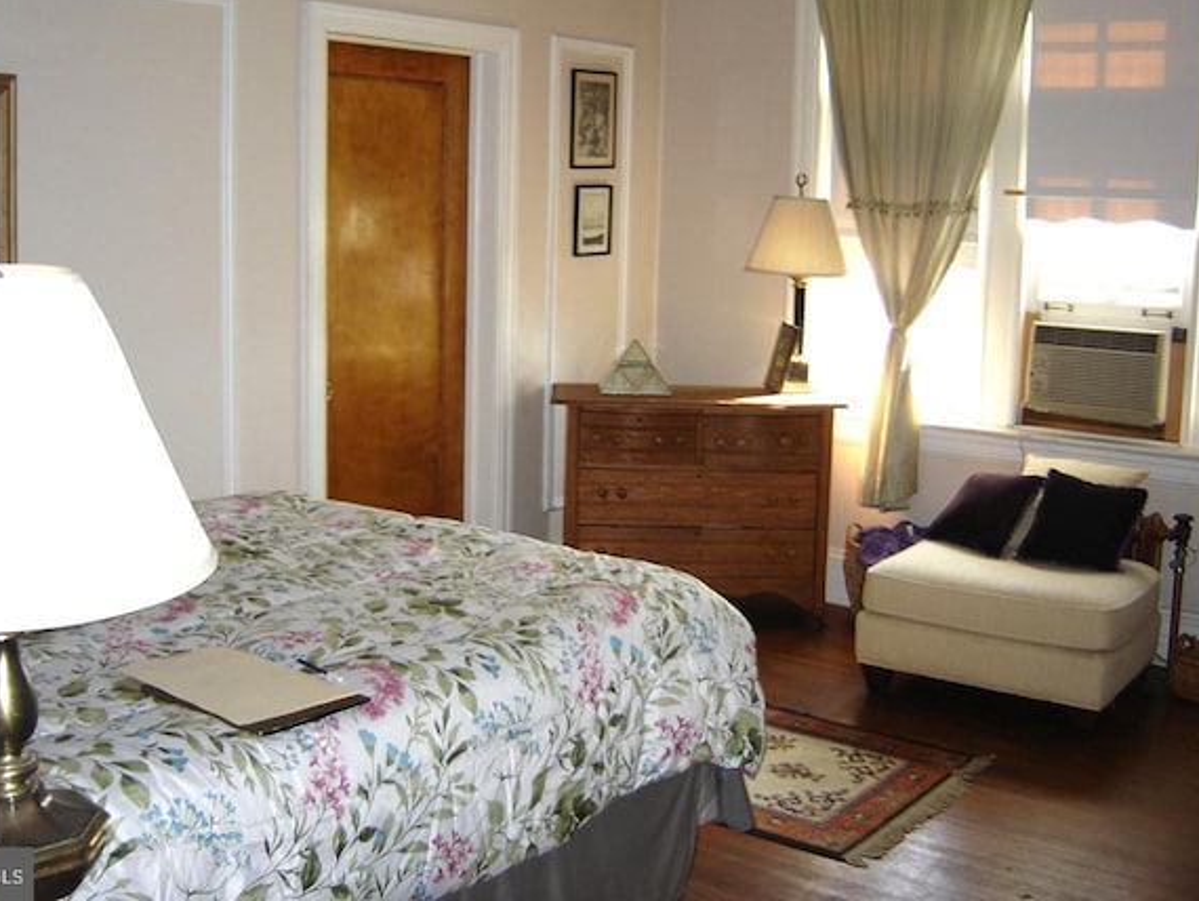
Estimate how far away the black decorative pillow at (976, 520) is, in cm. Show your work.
Endpoints: (924, 535), (1043, 479)
Physical size: about 44.4 cm
Size in the image = sqrt((1043 - 924)^2 + (535 - 479)^2) = 132 px
Focal length: about 1480 px
Distance from the camera = focal length * physical size / size in the image = 1480 * 44.4 / 132 = 497.8 cm
